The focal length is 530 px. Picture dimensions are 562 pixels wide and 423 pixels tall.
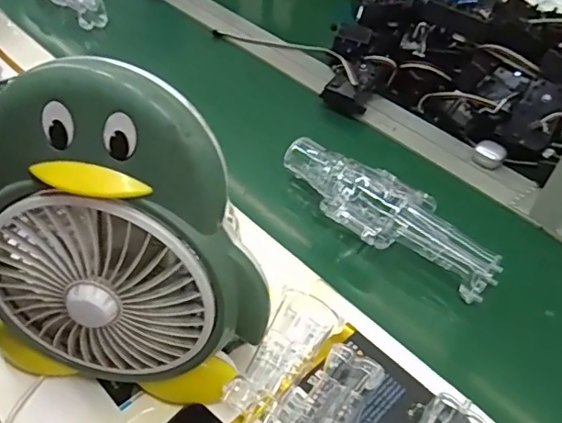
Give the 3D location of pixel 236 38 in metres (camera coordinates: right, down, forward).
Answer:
(-0.086, -0.330, 1.014)

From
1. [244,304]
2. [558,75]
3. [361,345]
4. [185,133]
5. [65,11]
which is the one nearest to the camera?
[185,133]

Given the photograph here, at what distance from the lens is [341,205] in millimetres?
646

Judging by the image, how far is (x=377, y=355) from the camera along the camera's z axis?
0.543 m

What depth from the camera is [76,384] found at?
48.3cm

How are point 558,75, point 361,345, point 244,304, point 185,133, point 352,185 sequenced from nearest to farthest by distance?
1. point 185,133
2. point 244,304
3. point 361,345
4. point 352,185
5. point 558,75

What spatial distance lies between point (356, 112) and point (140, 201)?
0.562 m

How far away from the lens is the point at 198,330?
422 mm

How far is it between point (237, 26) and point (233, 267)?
0.788 metres

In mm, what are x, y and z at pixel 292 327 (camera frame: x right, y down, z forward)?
(12, 115, 528)

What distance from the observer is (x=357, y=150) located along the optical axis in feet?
2.867

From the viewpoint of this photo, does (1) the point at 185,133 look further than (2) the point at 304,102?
No

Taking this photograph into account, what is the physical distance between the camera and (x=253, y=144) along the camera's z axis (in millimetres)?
989

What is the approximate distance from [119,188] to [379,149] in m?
0.573

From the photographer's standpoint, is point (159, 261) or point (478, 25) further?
point (478, 25)

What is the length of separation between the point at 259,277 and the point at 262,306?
2.8cm

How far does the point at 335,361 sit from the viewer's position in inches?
19.02

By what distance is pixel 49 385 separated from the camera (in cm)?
47.9

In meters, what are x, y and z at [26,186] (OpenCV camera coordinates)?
(-0.179, -0.017, 0.366)

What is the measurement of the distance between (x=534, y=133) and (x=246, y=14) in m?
1.637

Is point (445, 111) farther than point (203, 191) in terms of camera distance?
Yes

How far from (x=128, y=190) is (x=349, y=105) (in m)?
0.566

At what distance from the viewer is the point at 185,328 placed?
0.421 meters
